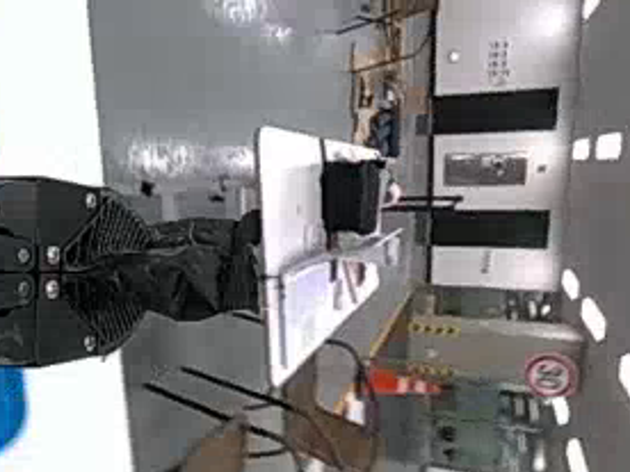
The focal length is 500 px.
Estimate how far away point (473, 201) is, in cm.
983.8
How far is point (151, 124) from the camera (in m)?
1.82
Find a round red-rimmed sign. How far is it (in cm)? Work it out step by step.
Location: (553, 370)
Edges: (526, 375), (578, 375)
Apparent size = 578 − 526 = 52 px
True size ≈ 45.1 cm
Depth = focal length × true size ÷ apparent size = 500 × 45.1 ÷ 52 = 433.7 cm
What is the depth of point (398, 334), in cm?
783.1
